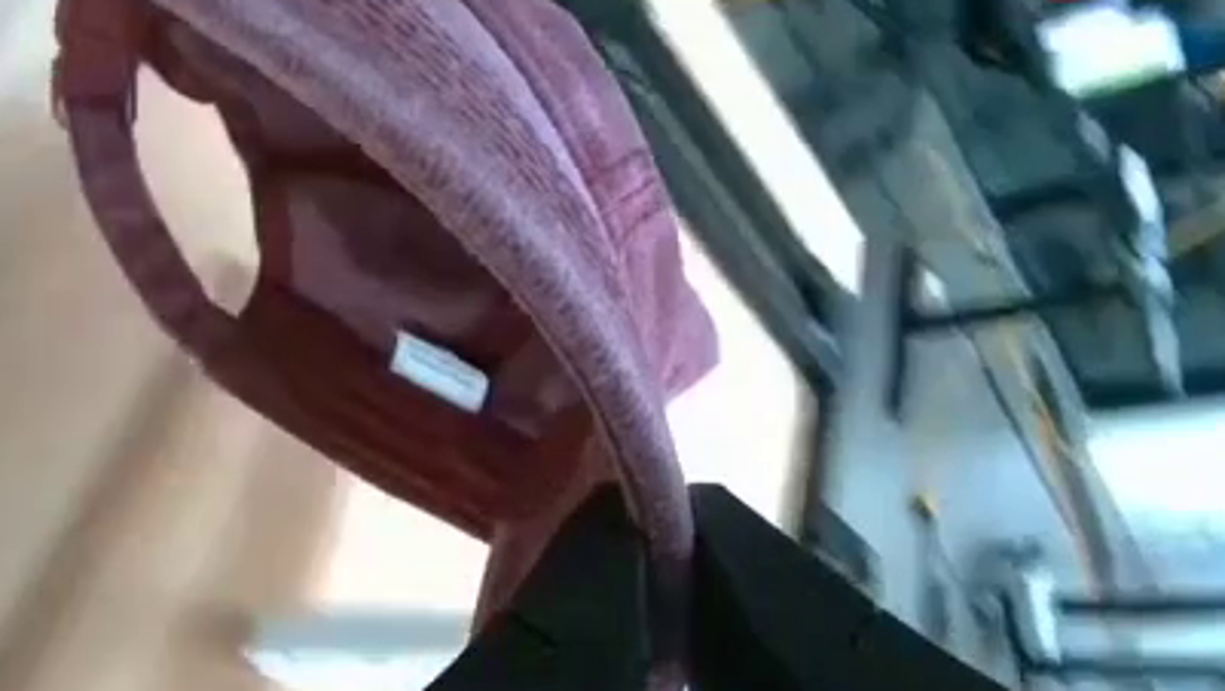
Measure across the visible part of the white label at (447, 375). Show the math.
Real size: about 1.5 cm
Endpoints: (395, 346), (486, 397)
Size in the image = sqrt((486 - 395)^2 + (397 - 346)^2) = 104 px
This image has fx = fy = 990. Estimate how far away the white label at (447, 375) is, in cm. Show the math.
Depth = focal length * real size / size in the image = 990 * 1.5 / 104 = 14.3 cm
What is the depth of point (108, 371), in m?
0.294
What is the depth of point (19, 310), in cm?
27.7
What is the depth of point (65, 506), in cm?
27.6
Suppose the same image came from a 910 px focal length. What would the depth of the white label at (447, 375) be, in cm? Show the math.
Depth = focal length * real size / size in the image = 910 * 1.5 / 104 = 13.1 cm
